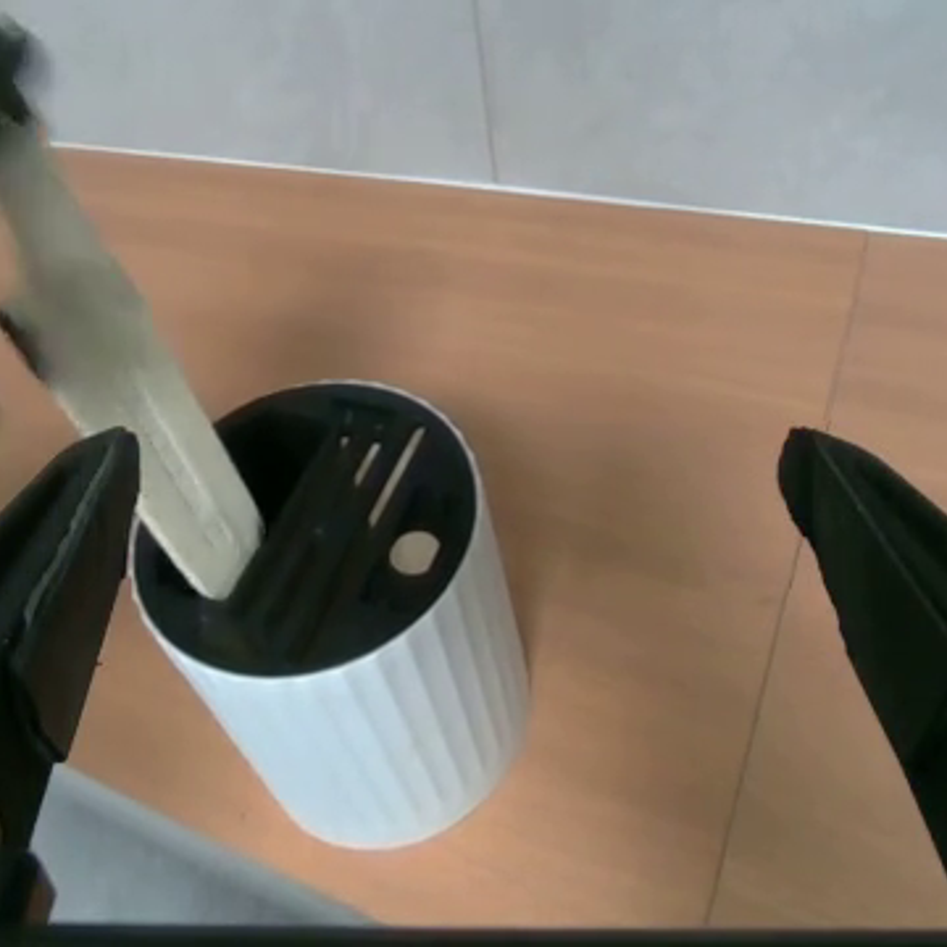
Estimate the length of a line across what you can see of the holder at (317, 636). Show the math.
Real size ≈ 14.4 cm
Edge pixels: (214, 714), (488, 510)
Size in pixels = √((488 − 214)² + (714 − 510)²) = 342 px
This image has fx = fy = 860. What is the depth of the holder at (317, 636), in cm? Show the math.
Distance from the camera = focal length × real size ÷ size in pixels = 860 × 14.4 ÷ 342 = 36.2 cm
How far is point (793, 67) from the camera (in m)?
0.589
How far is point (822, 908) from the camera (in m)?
0.401
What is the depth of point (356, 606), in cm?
34.3
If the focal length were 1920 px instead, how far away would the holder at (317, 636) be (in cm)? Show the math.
Distance from the camera = focal length × real size ÷ size in pixels = 1920 × 14.4 ÷ 342 = 80.8 cm
